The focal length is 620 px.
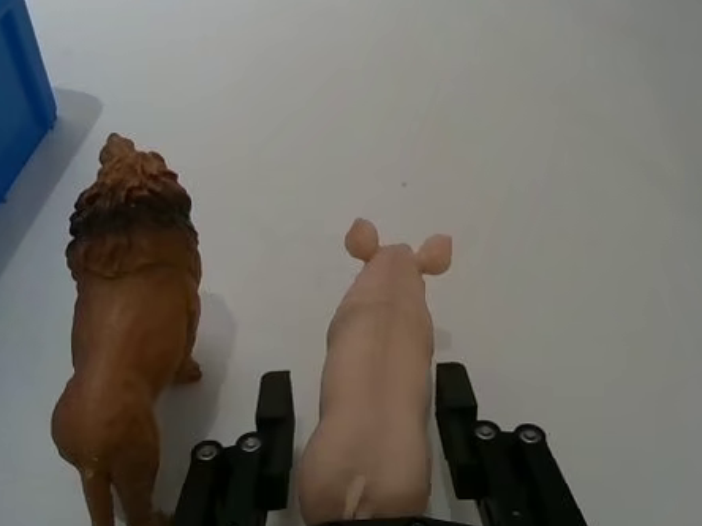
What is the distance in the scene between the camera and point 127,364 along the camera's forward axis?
141mm

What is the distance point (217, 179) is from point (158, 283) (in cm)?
11.5

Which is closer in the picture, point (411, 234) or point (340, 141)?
point (411, 234)

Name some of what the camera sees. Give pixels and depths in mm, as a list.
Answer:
- pig (372,373): 154 mm

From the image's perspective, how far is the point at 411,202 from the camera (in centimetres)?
25.7

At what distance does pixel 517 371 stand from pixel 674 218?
4.35 inches

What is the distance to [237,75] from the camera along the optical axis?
307 millimetres

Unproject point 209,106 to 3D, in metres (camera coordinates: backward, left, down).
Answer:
(-0.290, 0.067, -0.074)

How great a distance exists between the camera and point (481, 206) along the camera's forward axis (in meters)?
0.258

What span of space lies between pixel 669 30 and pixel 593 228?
0.186 metres

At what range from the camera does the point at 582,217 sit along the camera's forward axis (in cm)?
25.8

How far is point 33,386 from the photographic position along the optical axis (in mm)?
192

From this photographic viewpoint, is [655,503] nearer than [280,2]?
Yes

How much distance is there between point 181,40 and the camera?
32.3 centimetres

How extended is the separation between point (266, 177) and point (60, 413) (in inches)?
5.75

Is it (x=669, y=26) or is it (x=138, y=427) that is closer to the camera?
(x=138, y=427)

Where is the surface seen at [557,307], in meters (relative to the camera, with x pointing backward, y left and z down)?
(-0.226, -0.075, 0.016)

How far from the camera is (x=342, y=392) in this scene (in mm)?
152
